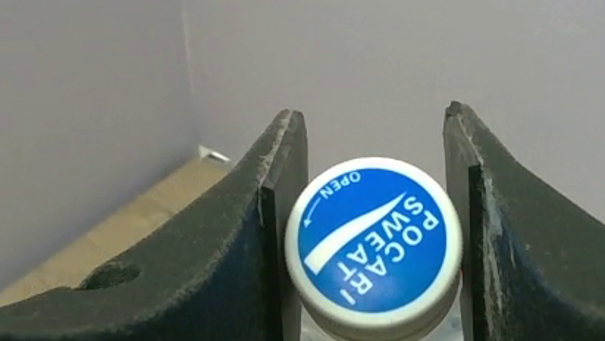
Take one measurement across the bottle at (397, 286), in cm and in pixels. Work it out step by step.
True span ≈ 2.7 cm
Edge pixels: (296, 289), (456, 285)
Span in the image = √((456 - 296)² + (289 - 285)²) = 160 px
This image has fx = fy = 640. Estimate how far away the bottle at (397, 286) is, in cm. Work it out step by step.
Depth = focal length · true span / span in the image = 640 · 2.7 / 160 = 10.8 cm
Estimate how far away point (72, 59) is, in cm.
66.8
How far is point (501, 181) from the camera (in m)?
0.096
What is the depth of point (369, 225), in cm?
11.0
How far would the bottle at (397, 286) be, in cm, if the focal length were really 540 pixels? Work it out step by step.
Depth = focal length · true span / span in the image = 540 · 2.7 / 160 = 9.1 cm
